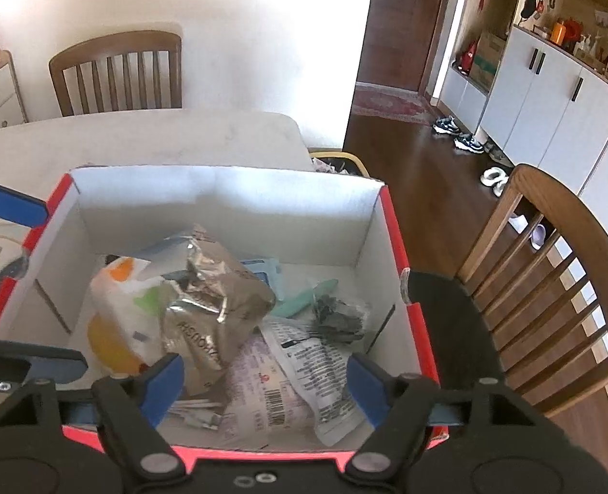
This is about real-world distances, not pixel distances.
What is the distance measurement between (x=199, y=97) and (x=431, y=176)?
4.213 ft

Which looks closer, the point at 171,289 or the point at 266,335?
the point at 171,289

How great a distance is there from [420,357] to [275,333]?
10.6cm

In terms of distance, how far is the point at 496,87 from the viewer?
1.818 metres

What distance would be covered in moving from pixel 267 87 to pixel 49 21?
2.579ft

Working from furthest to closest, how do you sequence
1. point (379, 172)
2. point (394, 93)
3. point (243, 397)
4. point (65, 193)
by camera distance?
point (394, 93) → point (379, 172) → point (65, 193) → point (243, 397)

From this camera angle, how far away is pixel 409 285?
0.723 feet

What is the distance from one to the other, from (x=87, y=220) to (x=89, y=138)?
0.273m

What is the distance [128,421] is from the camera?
6.2cm

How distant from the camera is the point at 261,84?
1.105 metres

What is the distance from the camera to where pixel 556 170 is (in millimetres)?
1440

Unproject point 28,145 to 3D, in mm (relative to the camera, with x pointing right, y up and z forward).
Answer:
(-441, 180, 447)

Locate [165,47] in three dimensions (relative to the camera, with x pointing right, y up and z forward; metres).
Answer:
(-0.393, 0.609, 0.906)

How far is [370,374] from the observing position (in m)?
0.113

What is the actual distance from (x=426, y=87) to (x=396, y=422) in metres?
2.989

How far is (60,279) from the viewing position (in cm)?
23.6

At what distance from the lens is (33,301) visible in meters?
0.195

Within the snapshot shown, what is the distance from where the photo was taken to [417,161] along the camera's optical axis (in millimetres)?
1934

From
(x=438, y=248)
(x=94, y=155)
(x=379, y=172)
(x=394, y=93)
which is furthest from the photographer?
(x=394, y=93)

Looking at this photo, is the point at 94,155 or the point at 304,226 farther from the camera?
the point at 94,155

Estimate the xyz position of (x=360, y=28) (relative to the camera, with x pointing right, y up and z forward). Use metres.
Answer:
(0.195, 0.697, 0.987)

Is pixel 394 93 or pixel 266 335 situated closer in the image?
pixel 266 335

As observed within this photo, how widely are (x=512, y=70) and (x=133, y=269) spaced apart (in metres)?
2.214
